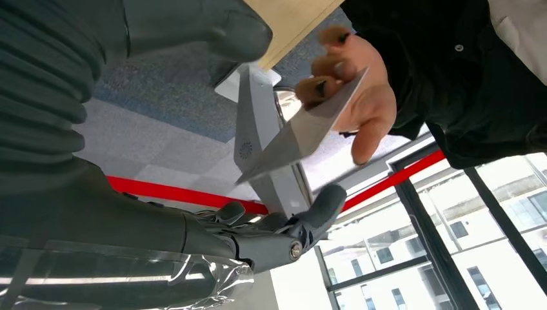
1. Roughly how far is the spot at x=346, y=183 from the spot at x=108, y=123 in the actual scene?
311.4 centimetres.
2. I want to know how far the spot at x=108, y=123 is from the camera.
185.5 centimetres.
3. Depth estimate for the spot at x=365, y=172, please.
385.6 centimetres.
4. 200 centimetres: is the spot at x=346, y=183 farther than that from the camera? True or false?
True.
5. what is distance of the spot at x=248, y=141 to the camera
148.3 centimetres.
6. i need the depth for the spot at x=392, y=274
359.8 centimetres.
